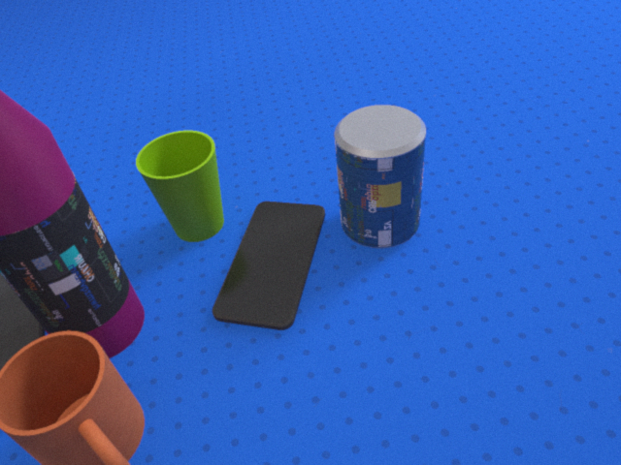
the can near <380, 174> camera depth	41.7 centimeters
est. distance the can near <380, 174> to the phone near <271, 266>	12.9 centimeters
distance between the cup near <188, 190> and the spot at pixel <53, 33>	69.9 centimeters
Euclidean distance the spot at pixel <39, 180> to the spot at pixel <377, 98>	45.7 centimeters
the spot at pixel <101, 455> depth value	29.7 centimeters
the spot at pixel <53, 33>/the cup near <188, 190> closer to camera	The cup near <188, 190>
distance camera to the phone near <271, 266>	46.7 centimeters
